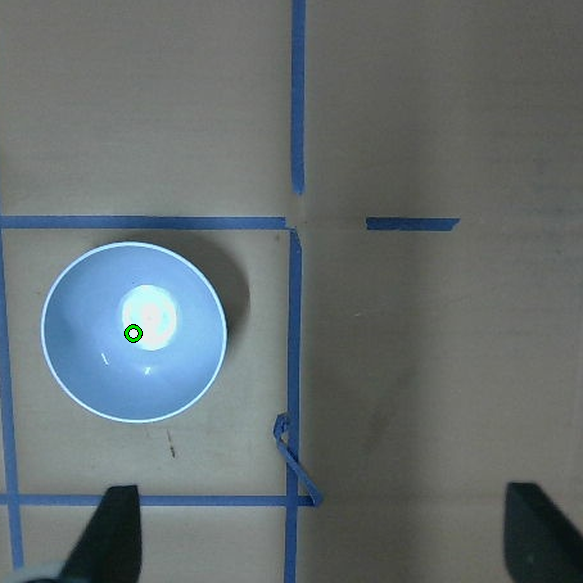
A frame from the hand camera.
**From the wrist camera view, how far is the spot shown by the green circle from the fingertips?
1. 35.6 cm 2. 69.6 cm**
1. 35.6 cm

